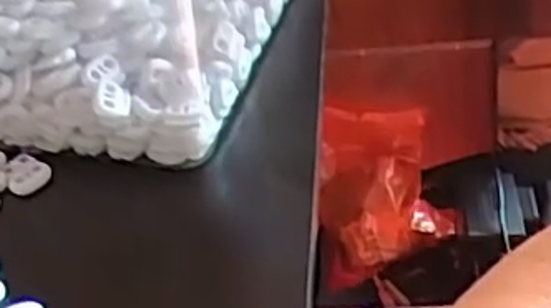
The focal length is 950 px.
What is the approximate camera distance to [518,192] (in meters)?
0.74

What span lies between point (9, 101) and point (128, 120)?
0.215ft

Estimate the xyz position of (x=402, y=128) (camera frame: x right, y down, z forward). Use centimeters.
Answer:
(10.6, -2.2, 79.4)

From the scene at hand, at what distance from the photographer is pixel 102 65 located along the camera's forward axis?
1.557 feet

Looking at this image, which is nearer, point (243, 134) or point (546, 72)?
point (243, 134)

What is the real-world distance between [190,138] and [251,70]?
0.244 ft

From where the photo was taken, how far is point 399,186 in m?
0.82

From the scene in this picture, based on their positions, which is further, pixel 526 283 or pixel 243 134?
pixel 243 134

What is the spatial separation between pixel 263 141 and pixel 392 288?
30.9 centimetres

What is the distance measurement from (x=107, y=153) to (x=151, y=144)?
2.9 cm

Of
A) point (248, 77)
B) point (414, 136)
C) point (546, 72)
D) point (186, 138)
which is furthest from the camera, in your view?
point (546, 72)

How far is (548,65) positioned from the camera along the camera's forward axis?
3.969ft

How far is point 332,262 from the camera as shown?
791mm

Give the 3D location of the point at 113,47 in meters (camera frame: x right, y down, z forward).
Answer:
(-0.082, -0.055, 0.487)

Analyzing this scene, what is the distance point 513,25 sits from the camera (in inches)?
46.11

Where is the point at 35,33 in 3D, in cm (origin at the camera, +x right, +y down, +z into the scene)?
(-11.8, -5.9, 47.2)

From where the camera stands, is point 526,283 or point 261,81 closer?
point 526,283

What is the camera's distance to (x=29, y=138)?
49.0 centimetres

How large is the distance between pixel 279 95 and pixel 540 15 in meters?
0.72

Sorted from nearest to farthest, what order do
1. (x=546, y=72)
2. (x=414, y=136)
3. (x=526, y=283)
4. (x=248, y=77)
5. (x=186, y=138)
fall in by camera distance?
1. (x=526, y=283)
2. (x=186, y=138)
3. (x=248, y=77)
4. (x=414, y=136)
5. (x=546, y=72)

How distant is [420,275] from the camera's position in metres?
0.79

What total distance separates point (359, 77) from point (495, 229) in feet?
0.58

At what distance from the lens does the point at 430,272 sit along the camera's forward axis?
792mm
